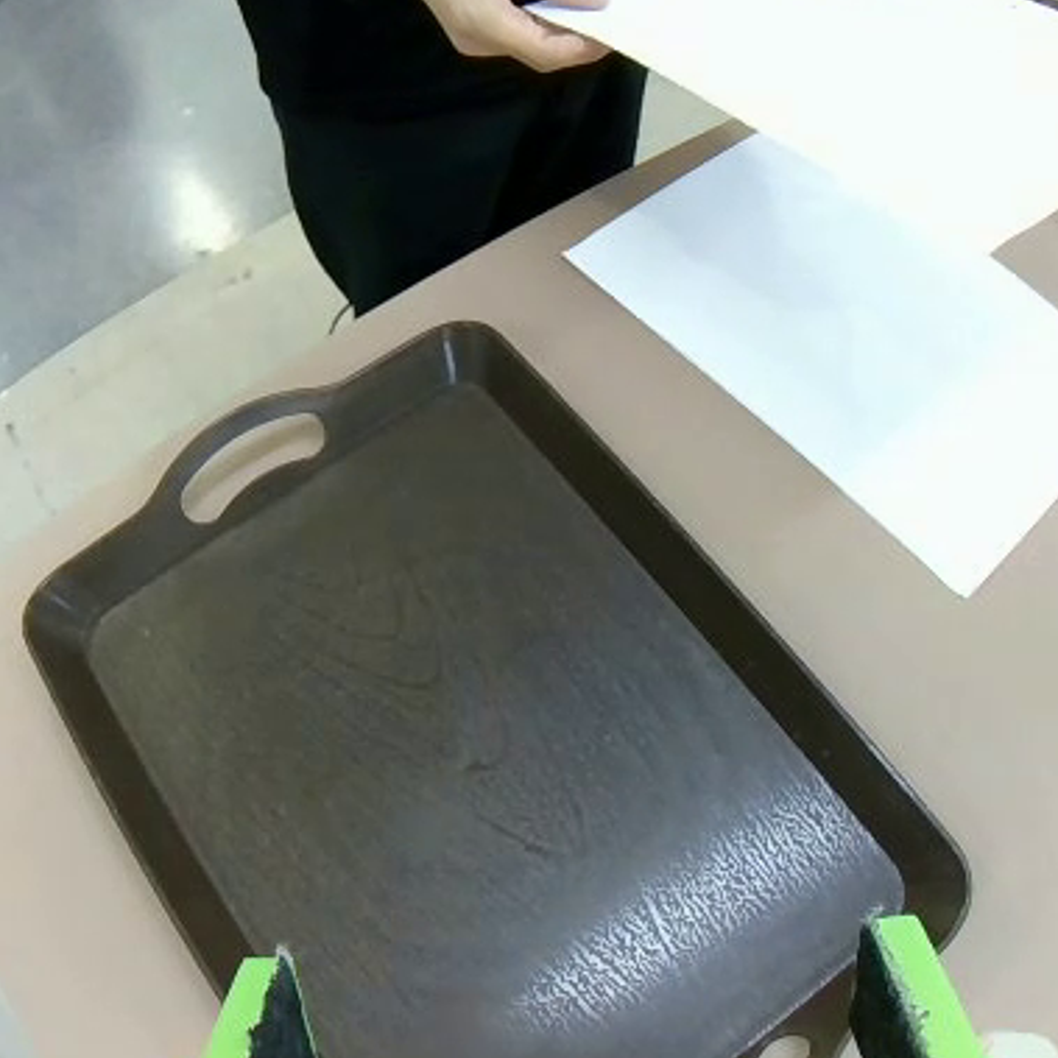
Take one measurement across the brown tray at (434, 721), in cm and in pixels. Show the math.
True span ≈ 25.6 cm
Opposite edges: (287, 944), (730, 590)
Apparent span = √((730 − 287)² + (944 − 590)²) = 567 px
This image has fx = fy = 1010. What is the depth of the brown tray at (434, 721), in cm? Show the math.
Distance = focal length × true span ÷ apparent span = 1010 × 25.6 ÷ 567 = 45.6 cm
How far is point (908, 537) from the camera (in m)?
0.49
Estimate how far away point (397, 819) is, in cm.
44.4
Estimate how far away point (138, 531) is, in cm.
49.0
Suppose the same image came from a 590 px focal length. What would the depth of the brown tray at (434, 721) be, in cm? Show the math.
Distance = focal length × true span ÷ apparent span = 590 × 25.6 ÷ 567 = 26.6 cm
